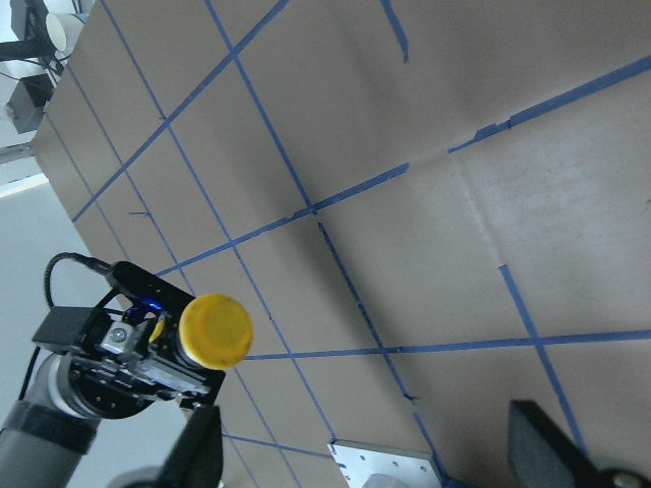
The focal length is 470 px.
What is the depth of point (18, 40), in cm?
114.9
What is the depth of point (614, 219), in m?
0.428
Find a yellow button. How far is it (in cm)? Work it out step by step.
Pixel: (216, 327)
Edges: (216, 294), (216, 369)
Apparent size = 369 - 294 = 75 px
Actual size ~ 5.6 cm
Depth = focal length * actual size / apparent size = 470 * 5.6 / 75 = 35.1 cm
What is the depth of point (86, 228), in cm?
130.2
